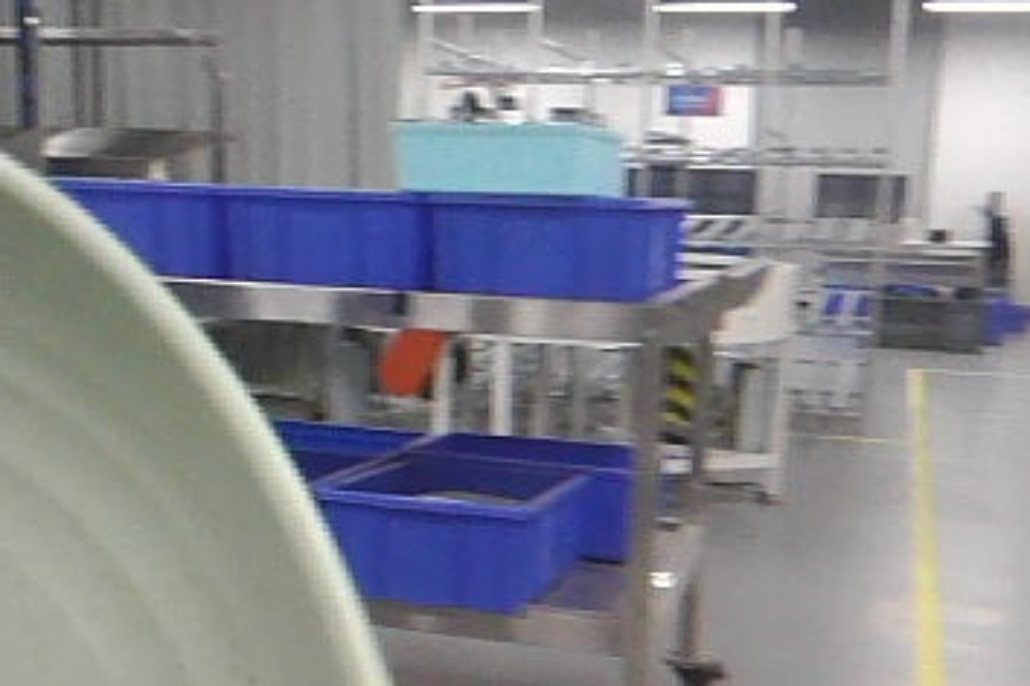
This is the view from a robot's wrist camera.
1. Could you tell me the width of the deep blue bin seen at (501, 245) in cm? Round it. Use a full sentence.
The span of the deep blue bin seen at (501, 245) from edge to edge is 14cm.
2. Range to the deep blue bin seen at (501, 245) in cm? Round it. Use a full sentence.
Relative to the camera, the deep blue bin seen at (501, 245) sits at a depth of 220cm.
